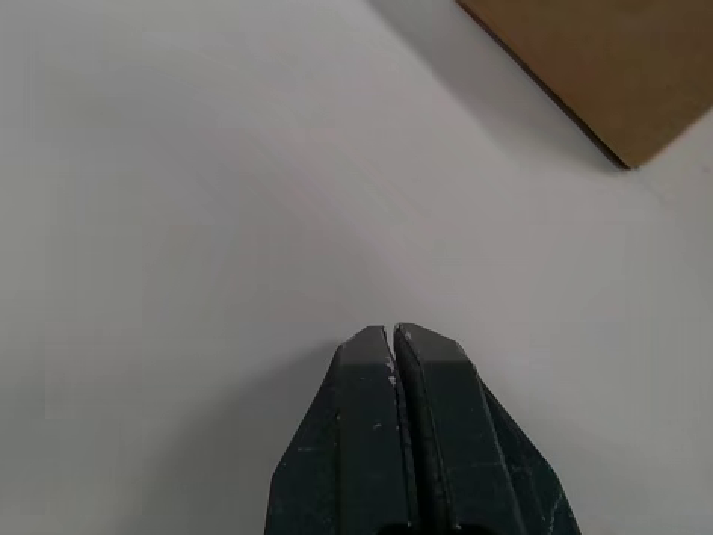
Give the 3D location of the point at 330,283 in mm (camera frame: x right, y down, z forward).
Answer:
(-5, 3, 110)

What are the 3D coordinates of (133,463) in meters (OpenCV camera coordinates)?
(-0.032, 0.028, 0.084)

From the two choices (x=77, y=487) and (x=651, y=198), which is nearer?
(x=77, y=487)

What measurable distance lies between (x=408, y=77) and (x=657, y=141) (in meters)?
0.07

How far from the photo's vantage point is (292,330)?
103 millimetres

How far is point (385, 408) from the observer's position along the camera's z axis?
0.226ft

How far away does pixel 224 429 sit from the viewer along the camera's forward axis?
9.0 centimetres

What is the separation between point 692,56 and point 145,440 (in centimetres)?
14.0

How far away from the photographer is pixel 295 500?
0.200ft

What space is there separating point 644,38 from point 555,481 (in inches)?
4.71

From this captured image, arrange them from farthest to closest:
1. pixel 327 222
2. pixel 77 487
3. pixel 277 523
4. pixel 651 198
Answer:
pixel 651 198 → pixel 327 222 → pixel 77 487 → pixel 277 523

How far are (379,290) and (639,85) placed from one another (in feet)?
0.29

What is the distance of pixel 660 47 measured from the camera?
0.14 meters

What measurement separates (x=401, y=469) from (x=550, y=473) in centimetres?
1.7

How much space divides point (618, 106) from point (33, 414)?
0.15 metres

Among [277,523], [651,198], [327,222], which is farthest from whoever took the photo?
[651,198]

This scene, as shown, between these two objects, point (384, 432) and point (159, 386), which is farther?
point (159, 386)

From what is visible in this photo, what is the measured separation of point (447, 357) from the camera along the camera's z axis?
3.06 inches

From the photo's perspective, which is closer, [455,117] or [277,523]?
[277,523]

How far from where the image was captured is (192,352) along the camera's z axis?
95mm

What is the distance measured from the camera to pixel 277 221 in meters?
0.11

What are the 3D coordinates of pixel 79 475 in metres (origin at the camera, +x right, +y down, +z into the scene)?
(-0.039, 0.029, 0.081)

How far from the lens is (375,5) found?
6.47 inches
